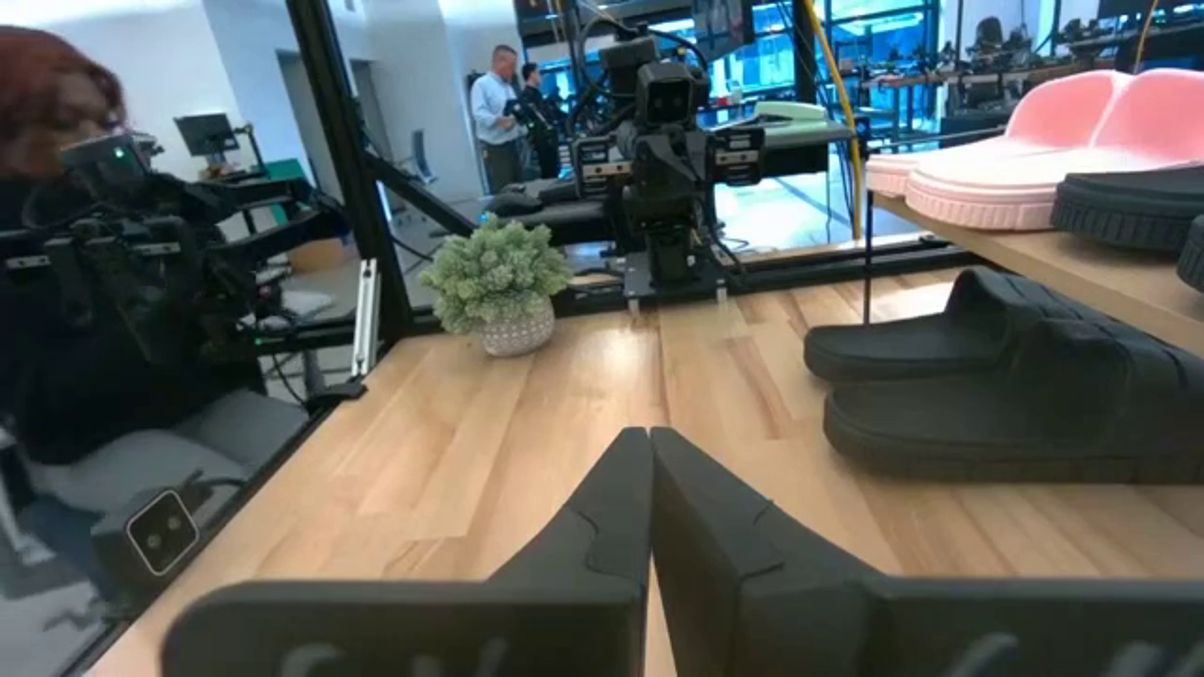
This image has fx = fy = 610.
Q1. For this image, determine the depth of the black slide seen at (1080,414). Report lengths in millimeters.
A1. 365mm

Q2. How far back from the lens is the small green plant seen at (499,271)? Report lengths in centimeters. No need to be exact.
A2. 61cm

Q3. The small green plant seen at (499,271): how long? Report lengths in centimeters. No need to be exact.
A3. 14cm

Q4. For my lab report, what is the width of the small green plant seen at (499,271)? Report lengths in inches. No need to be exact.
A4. 4in

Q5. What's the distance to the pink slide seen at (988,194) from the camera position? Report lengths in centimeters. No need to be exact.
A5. 33cm

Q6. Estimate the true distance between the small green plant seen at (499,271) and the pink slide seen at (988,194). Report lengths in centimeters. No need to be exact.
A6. 42cm

